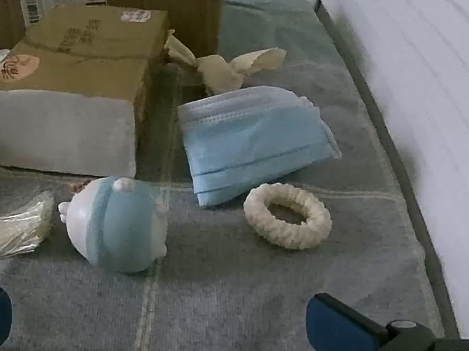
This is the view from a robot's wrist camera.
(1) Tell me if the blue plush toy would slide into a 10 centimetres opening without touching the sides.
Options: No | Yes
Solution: Yes
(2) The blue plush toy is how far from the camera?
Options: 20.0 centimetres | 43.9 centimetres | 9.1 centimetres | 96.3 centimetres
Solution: 20.0 centimetres
